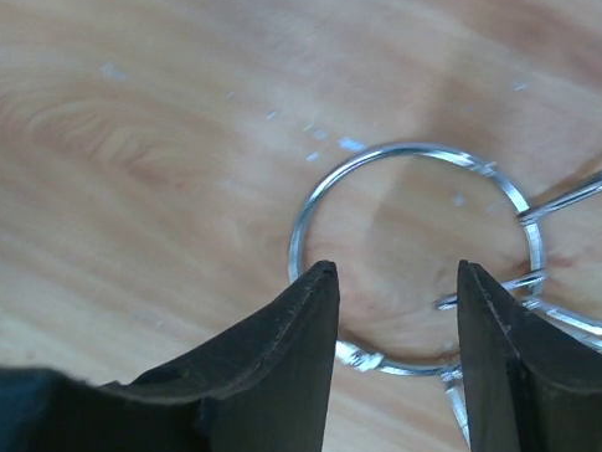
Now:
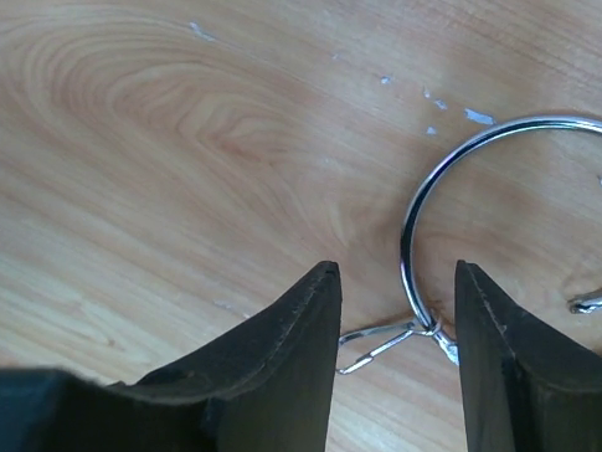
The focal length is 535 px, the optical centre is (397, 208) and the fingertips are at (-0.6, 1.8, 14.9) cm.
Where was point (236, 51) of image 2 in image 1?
[144, 89]
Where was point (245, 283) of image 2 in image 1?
[155, 294]
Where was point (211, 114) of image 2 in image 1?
[123, 143]
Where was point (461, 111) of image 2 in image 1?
[336, 140]
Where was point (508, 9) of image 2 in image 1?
[370, 56]
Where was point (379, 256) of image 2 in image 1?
[274, 266]
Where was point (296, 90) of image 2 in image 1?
[197, 122]
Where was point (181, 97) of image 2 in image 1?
[96, 128]
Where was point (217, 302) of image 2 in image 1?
[131, 313]
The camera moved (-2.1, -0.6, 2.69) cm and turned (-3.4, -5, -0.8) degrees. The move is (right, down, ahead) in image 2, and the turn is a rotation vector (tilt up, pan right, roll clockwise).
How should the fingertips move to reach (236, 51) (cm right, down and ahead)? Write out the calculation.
Match in image 1: (144, 89)
Lens distortion: small
Corrected for the turn = (144, 89) rotated by (3.4, 5, 0.8) degrees = (198, 57)
Shift in x = 198 - 236 = -38 px
Pixels from centre = 198 - 397 = -199 px
Depth = (focal length · move right - pixels from centre · move ahead) / shift = (535 · (-2.1) - (-199) · 2.69) / (-38) = (-1123.5 - (-535.31)) / (-38) = -588.19 / (-38) = 15.5 cm
Right of the camera = (x - centre x) · depth / focal length = (236 - 397) · 15.5 / 535 = -4.7 cm
Down from the camera = (y - centre y) · depth / focal length = (51 - 208) · 15.5 / 535 = -4.5 cm
From the fingertips = (right, down, depth) - fingertips = (-4.7, -4.5, 15.5) - (-0.6, 1.8, 14.9) = (-4.1, -6.3, 0.6) cm
Between the fingers? no
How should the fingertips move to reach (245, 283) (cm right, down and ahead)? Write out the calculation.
Match in image 1: (155, 294)
Lens distortion: small
Corrected for the turn = (155, 294) rotated by (3.4, 5, 0.8) degrees = (210, 256)
Shift in x = 210 - 245 = -35 px
Pixels from centre = 210 - 397 = -187 px
Depth = (focal length · move right - pixels from centre · move ahead) / shift = (535 · (-2.1) - (-187) · 2.69) / (-35) = (-1123.5 - (-503.03)) / (-35) = -620.47 / (-35) = 17.7 cm
Right of the camera = (x - centre x) · depth / focal length = (245 - 397) · 17.7 / 535 = -5.0 cm
Down from the camera = (y - centre y) · depth / focal length = (283 - 208) · 17.7 / 535 = 2.5 cm
From the fingertips = (right, down, depth) - fingertips = (-5.0, 2.5, 17.7) - (-0.6, 1.8, 14.9) = (-4.4, 0.7, 2.8) cm
Between the fingers? no
